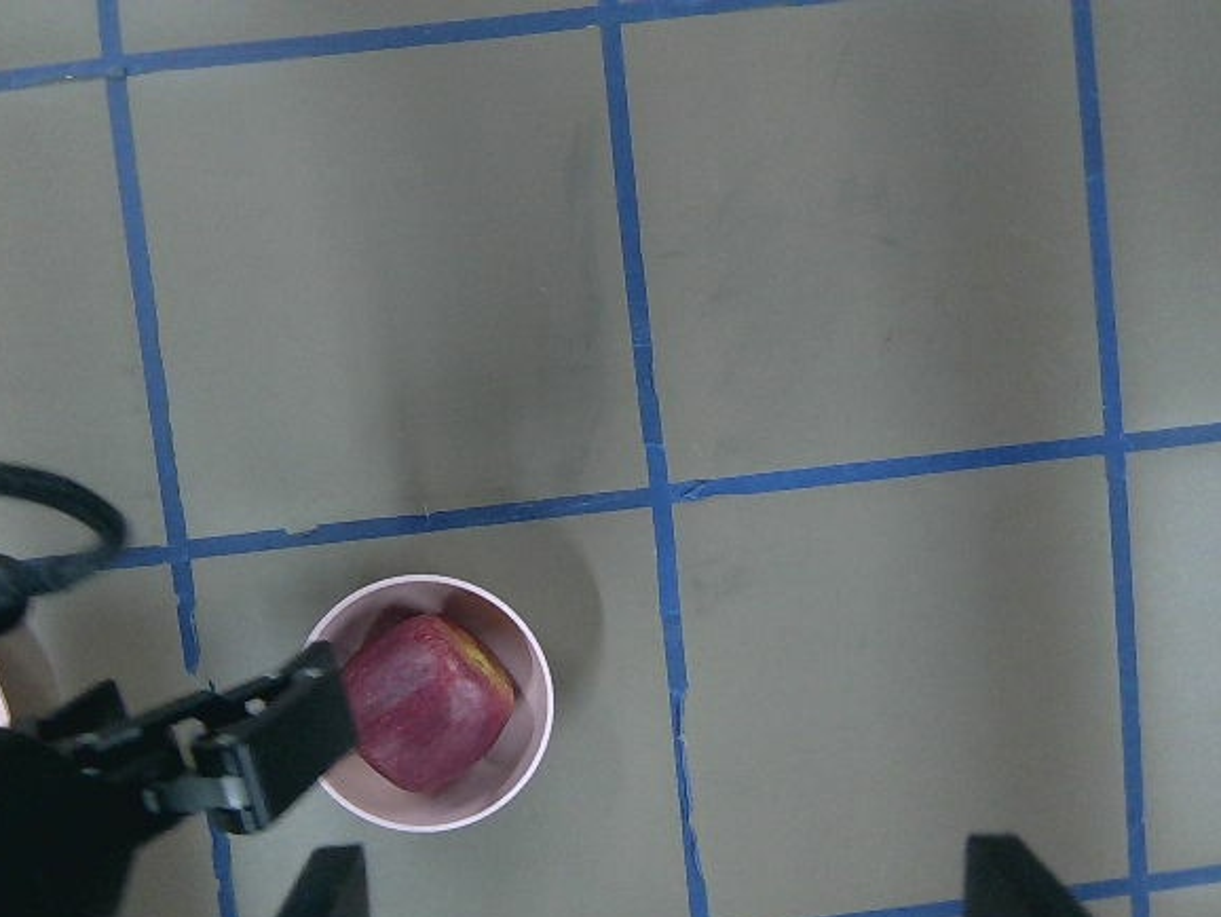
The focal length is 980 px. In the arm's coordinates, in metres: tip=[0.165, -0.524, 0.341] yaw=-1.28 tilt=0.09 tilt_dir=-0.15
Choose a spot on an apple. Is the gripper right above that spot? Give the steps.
Apple: pixel (429, 691)
Going straight down, the gripper lands at: (590, 610)
Gap right in the picture ≈ -0.078 m
Gap up in the picture ≈ -0.031 m
Picture right, in the arm's axes = (cos(yaw), sin(yaw)) = (cos(-1.28), sin(-1.28)) = (0.287, -0.958)
Picture up, in the arm's axes = (-sin(yaw), cos(yaw)) = (0.958, 0.287)
Move = gap right * picture right + gap up * picture up = -0.078 * (0.287, -0.958) + (-0.031) * (0.958, 0.287) = (-0.052, 0.066) m
Target = tip + move = (0.165, -0.524) + (-0.052, 0.066) = (0.113, -0.458) m
Distance to move = sqrt((-0.052)^2 + 0.066^2) = 0.084 m
Lined up (within 0.02 m)? 0.084 >= 0.02, so no
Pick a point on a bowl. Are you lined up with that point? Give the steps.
Bowl: pixel (383, 603)
Going straight down, the gripper lands at: (590, 610)
Gap right in the picture ≈ -0.103 m
Gap up in the picture ≈ 0.008 m
Picture right, in the arm's axes = (cos(yaw), sin(yaw)) = (cos(-1.28), sin(-1.28)) = (0.287, -0.958)
Picture up, in the arm's axes = (-sin(yaw), cos(yaw)) = (0.958, 0.287)
Move = gap right * picture right + gap up * picture up = -0.103 * (0.287, -0.958) + 0.008 * (0.958, 0.287) = (-0.022, 0.101) m
Target = tip + move = (0.165, -0.524) + (-0.022, 0.101) = (0.143, -0.423) m
Distance to move = sqrt((-0.022)^2 + 0.101^2) = 0.103 m
Lined up (within 0.02 m)? 0.103 >= 0.02, so no
